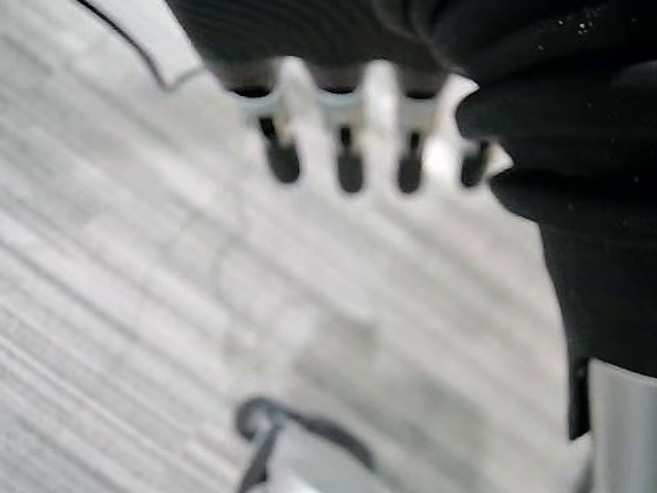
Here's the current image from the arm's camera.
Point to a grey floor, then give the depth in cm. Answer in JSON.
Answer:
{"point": [84, 271], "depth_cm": 50.6}
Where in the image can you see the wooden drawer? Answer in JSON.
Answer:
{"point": null}
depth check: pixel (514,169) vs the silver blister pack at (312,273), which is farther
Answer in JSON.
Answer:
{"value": null}
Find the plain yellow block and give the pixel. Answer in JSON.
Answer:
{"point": null}
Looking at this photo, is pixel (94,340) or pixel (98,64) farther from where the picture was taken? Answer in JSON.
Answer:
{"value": "pixel (98,64)"}
